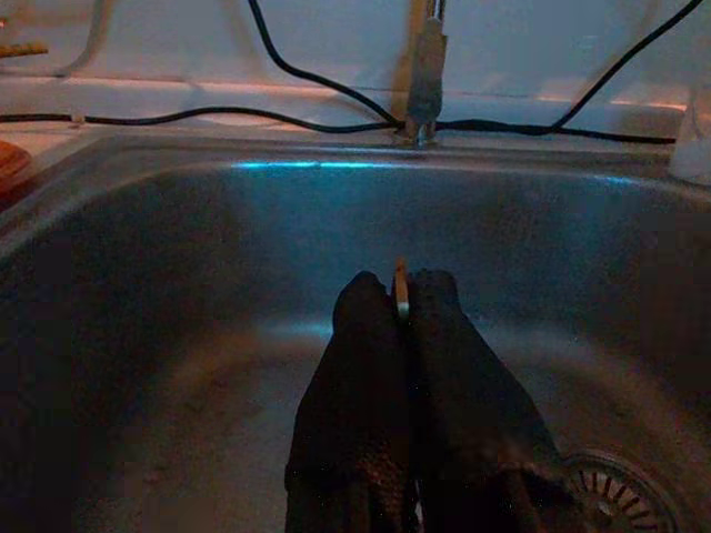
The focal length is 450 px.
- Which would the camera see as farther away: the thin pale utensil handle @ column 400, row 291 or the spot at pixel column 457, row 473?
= thin pale utensil handle @ column 400, row 291
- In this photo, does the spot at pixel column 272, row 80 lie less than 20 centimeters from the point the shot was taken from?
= No
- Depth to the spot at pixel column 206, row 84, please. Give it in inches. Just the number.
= 15.8
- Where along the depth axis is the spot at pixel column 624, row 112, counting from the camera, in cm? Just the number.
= 44.5
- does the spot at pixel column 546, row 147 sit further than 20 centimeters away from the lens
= Yes
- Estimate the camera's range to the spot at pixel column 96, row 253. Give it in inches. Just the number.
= 10.4
